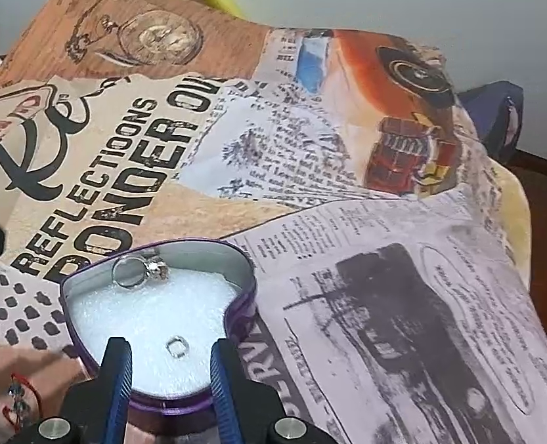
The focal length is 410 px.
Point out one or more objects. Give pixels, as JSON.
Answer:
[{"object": "stone-set ring", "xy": [140, 270]}, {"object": "red beaded string", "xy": [21, 397]}, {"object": "small silver ring", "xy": [176, 345]}]

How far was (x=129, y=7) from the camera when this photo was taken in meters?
0.577

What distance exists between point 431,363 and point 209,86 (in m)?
0.323

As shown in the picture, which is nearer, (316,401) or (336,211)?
(316,401)

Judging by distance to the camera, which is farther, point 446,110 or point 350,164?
point 446,110

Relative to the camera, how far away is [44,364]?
0.587ft

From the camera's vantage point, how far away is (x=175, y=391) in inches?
6.05

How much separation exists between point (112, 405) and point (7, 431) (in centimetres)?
12.4

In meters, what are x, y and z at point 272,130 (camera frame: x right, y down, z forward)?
(0.002, -0.082, 0.362)

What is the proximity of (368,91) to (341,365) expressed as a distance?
1.617 feet

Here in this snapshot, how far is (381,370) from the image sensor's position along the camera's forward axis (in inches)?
7.79

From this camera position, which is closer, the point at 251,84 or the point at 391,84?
the point at 251,84

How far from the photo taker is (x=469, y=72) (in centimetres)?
136.4

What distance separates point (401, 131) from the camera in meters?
0.481

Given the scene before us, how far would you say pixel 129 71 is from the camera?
1.567 feet

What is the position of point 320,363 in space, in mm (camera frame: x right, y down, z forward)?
(26, 71, 200)

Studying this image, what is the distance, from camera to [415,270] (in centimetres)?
26.0

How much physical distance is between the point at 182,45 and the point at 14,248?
443mm
